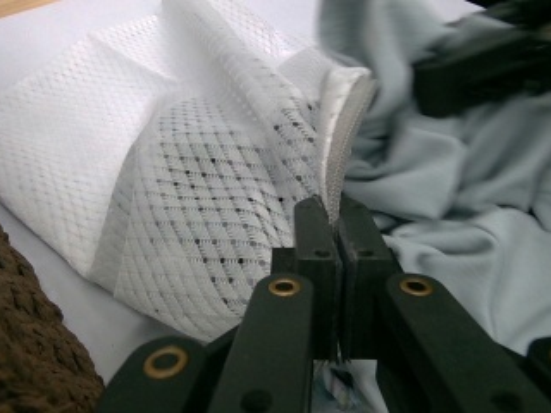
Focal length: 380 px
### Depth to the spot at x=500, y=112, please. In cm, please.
The spot at x=500, y=112 sits about 13.4 centimeters away.

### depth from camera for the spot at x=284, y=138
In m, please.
That's 0.134 meters.

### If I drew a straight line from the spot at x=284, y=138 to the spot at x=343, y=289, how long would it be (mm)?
They're about 69 millimeters apart.

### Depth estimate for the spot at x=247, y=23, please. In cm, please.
Its depth is about 33.1 centimeters.

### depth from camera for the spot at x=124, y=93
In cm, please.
Estimated at 27.1 centimeters.

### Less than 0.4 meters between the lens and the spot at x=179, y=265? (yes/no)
yes

